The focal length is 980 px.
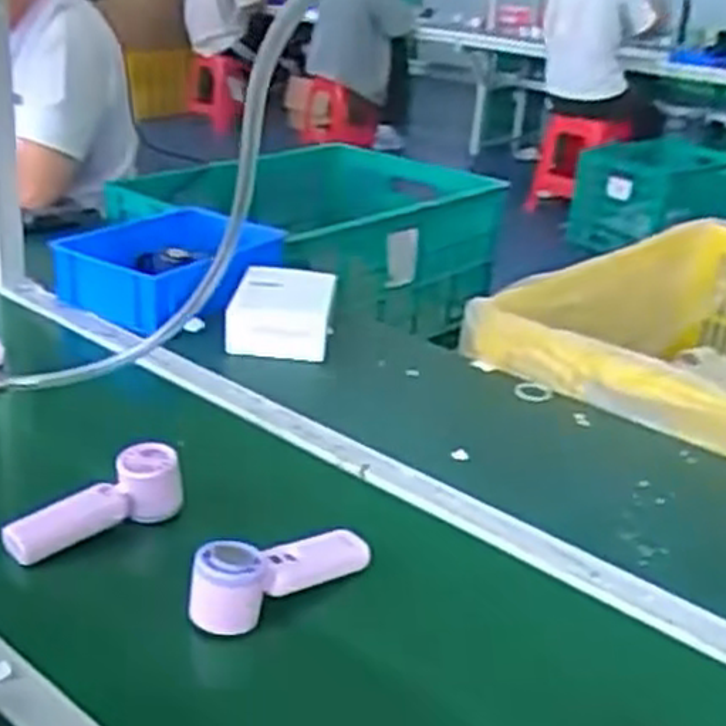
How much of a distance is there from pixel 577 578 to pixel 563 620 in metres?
0.06

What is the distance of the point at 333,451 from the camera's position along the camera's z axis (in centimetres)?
101.7

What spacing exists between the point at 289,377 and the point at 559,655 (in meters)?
0.54

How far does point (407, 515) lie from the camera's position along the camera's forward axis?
0.93m

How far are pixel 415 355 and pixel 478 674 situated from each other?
0.60 m

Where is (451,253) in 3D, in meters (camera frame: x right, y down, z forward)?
(0.157, -0.195, 1.793)

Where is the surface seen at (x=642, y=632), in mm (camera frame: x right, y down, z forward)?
(224, 217, 795)

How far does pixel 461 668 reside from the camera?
2.471 feet

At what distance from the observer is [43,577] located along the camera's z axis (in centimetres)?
86.5

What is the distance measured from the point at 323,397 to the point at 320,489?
249 millimetres

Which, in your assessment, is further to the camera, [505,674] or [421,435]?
[421,435]

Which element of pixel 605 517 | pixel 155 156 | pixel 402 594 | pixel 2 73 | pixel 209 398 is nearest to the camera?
pixel 402 594

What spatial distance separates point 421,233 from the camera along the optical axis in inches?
67.69

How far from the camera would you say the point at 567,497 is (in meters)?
1.02

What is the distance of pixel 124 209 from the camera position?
1623mm

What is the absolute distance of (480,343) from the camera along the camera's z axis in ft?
4.12

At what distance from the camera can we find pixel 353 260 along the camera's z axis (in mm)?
1697

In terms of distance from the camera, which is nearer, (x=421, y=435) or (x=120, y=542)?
(x=120, y=542)

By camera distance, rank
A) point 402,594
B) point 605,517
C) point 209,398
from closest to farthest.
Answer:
1. point 402,594
2. point 605,517
3. point 209,398

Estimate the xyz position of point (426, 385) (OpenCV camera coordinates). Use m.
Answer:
(0.077, 0.028, 1.207)

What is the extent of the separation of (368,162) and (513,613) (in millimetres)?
1383

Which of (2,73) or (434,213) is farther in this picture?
(434,213)

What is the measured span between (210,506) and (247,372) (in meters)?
0.34
